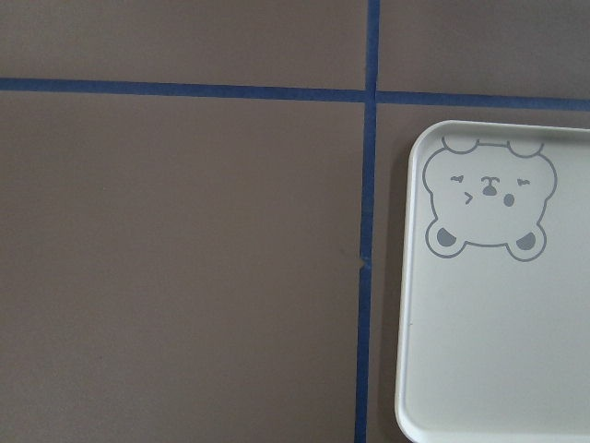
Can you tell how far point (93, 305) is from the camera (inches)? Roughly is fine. 14 in
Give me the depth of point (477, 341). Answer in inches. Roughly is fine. 14 in
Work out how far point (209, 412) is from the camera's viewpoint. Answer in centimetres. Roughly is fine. 35 cm
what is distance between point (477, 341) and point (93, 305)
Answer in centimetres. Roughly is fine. 32 cm
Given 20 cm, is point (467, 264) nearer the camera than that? no
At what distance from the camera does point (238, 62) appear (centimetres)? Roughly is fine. 35 cm
